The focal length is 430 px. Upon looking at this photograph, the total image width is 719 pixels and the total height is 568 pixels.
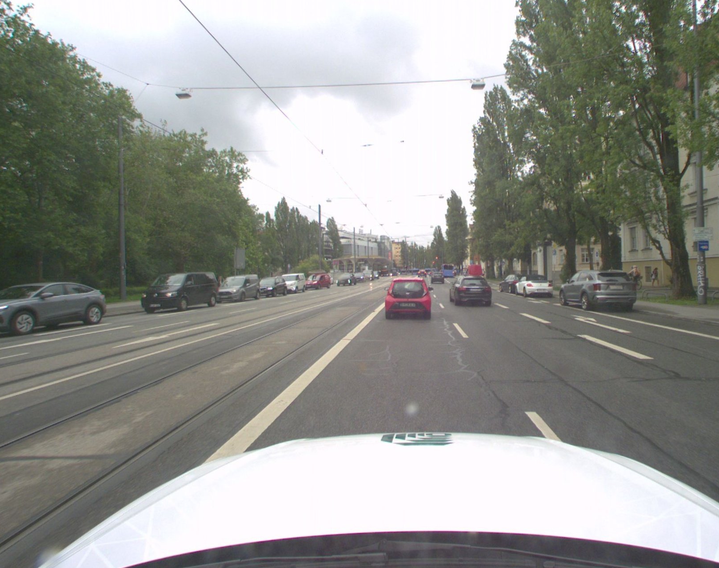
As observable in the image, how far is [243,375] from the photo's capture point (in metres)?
6.93

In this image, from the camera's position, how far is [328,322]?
47.1ft

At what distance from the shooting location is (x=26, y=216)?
2570 cm

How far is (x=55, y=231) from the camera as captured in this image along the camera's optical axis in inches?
1029

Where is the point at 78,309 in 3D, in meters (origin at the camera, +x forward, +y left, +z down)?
(16.65, 9.75, 0.86)

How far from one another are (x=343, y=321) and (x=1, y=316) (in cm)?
987

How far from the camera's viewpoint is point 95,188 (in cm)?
2825

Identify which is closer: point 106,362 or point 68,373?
point 68,373

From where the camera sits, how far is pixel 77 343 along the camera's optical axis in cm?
1138

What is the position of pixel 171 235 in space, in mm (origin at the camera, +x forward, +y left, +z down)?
(44255, 17847, -4739)

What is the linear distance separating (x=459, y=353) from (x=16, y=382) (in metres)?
7.06

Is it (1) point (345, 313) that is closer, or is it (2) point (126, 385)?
(2) point (126, 385)

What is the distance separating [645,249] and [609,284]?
71.3 ft

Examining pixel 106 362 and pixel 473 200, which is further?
pixel 473 200

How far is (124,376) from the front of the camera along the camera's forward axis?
283 inches

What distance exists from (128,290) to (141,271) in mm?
6195

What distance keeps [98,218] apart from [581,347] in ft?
108

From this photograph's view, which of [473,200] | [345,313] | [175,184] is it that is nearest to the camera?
[345,313]

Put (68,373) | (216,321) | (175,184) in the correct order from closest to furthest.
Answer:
(68,373), (216,321), (175,184)

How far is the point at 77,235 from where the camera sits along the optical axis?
1056 inches

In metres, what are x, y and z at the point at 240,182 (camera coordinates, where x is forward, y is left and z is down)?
(58.28, 15.08, -13.20)

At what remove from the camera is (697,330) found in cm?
1061

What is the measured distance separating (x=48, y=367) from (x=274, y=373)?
4.32 m
